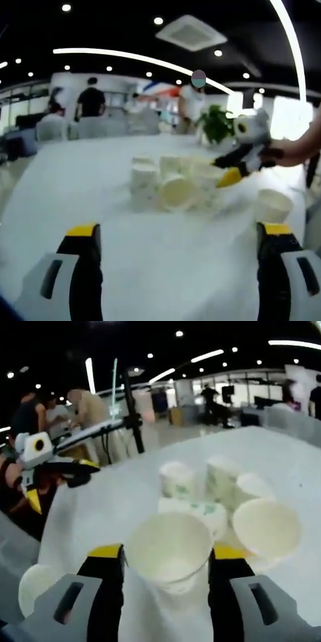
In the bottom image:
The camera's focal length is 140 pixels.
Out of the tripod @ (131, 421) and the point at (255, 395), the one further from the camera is the point at (255, 395).
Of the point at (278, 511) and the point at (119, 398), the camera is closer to the point at (278, 511).
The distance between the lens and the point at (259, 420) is 9.9ft.
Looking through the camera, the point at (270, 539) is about 0.3ft away.
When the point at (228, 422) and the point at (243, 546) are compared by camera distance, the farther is the point at (228, 422).
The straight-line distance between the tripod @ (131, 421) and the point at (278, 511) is 2.1ft.
